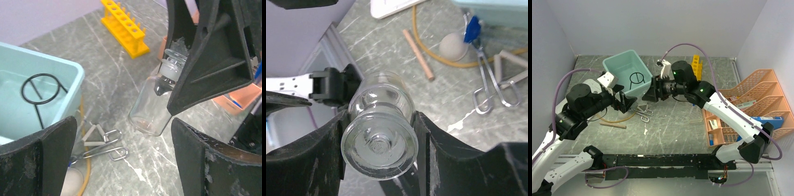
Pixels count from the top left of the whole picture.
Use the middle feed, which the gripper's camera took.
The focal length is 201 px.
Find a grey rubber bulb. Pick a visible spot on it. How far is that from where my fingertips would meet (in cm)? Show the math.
Where the fingertips would meet: pixel (383, 115), depth ≈ 14.9 cm
Grey rubber bulb: pixel (452, 46), depth ≈ 42.0 cm
Ahead = object depth − fingertip depth = 42.0 − 14.9 = 27.1 cm
Right of the fingertips ≈ 13.3 cm
Down from the fingertips ≈ -11.0 cm
Distance = √(ahead² + right² + down²) = √(27.1² + 13.3² + (-11.0)²) = 32.1 cm
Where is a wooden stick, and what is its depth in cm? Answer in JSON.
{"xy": [418, 54], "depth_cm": 47.3}
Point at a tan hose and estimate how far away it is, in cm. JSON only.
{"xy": [450, 63], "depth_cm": 43.1}
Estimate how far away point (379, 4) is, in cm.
57.0
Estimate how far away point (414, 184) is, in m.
0.446
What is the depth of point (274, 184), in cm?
5.3
